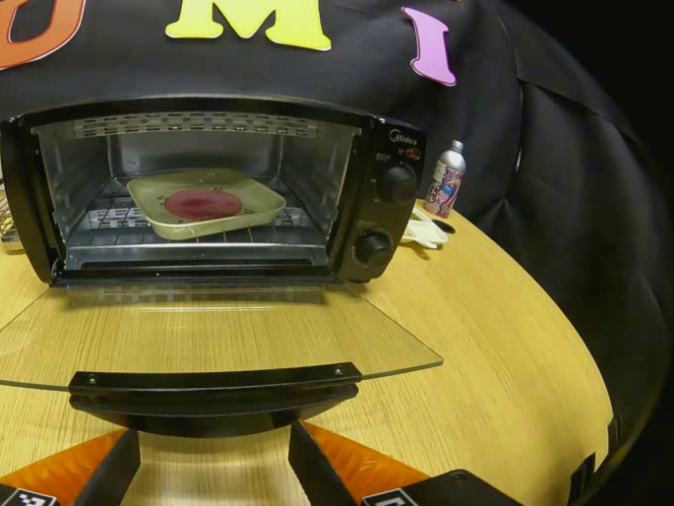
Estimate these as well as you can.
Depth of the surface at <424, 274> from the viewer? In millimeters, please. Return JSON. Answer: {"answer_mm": 424}
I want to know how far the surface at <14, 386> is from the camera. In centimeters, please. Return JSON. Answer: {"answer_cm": 10.9}
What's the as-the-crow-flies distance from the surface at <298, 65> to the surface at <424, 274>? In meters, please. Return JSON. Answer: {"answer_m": 0.529}
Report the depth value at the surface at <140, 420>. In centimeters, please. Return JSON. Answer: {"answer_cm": 9.2}
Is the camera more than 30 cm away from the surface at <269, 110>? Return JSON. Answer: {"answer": false}
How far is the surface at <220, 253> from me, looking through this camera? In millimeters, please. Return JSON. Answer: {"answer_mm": 260}
